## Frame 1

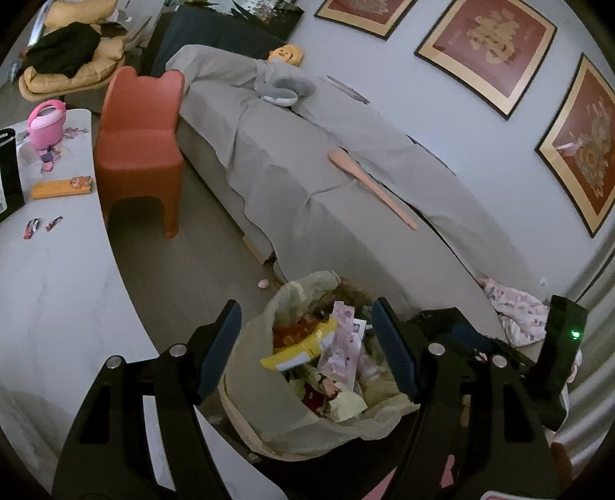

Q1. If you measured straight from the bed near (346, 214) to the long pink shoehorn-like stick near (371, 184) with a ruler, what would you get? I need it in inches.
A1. 11.8 in.

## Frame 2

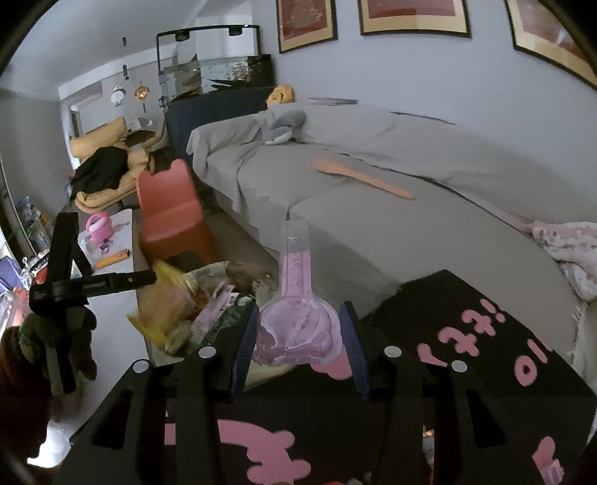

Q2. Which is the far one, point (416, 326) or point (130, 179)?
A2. Point (130, 179).

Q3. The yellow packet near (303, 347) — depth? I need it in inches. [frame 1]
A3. 7.6 in.

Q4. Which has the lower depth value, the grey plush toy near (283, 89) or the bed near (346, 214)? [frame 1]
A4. The bed.

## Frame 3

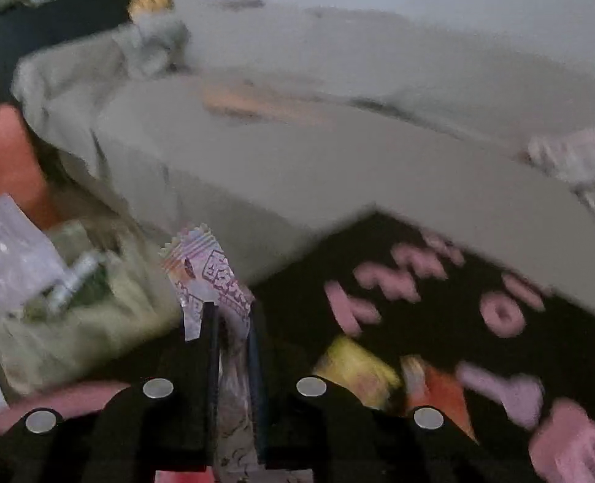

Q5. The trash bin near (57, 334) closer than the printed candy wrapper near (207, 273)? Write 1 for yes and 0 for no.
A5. 0

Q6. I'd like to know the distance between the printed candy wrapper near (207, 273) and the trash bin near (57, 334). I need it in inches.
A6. 12.3 in.

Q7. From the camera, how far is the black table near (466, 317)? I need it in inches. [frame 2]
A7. 12.0 in.

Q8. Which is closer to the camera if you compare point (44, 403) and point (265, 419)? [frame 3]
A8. Point (265, 419).

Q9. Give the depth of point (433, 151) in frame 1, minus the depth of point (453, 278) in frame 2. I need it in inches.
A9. 29.7 in.

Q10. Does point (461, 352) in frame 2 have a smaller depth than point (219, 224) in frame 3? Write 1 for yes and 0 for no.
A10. 1

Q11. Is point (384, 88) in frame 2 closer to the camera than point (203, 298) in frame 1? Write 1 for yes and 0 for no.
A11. 0

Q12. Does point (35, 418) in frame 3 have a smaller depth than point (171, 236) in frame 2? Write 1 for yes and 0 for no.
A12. 1

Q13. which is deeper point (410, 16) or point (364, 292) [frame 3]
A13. Point (410, 16).

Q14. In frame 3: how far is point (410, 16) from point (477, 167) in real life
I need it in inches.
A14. 26.4 in.

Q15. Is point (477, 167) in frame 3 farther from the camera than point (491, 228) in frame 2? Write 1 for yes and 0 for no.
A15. 1

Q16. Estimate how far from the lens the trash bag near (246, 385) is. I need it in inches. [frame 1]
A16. 8.4 in.

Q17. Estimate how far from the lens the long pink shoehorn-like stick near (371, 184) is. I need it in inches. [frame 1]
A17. 35.5 in.

